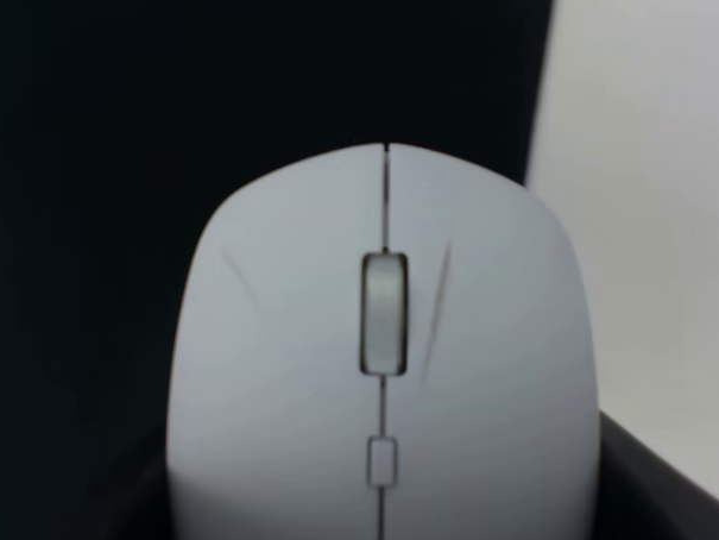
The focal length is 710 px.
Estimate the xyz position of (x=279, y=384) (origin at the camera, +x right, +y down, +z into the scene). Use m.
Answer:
(-0.010, 0.015, 0.092)

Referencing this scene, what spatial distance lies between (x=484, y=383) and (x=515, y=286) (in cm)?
1.4

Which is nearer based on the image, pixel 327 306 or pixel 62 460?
pixel 327 306

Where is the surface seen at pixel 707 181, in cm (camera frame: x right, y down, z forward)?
(11.6, -3.0, 24.2)

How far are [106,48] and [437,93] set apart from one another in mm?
120

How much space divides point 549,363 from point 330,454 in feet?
0.10

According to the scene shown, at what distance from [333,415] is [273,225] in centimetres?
2.7

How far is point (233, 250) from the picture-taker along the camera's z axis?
9.9cm

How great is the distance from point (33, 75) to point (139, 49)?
0.04 m

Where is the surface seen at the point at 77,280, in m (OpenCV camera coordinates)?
(-0.100, 0.004, 0.256)

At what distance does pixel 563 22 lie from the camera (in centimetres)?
24.8

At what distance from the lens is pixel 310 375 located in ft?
0.30

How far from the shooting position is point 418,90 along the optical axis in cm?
25.0

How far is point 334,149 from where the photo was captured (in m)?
0.25

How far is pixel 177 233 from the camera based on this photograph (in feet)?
0.83

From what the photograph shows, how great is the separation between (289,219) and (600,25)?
191 mm

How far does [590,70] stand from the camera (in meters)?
0.25

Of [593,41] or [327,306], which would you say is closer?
[327,306]

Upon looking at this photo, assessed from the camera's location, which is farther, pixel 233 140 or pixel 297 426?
pixel 233 140

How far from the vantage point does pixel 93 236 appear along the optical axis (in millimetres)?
256

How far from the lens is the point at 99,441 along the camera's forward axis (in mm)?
252
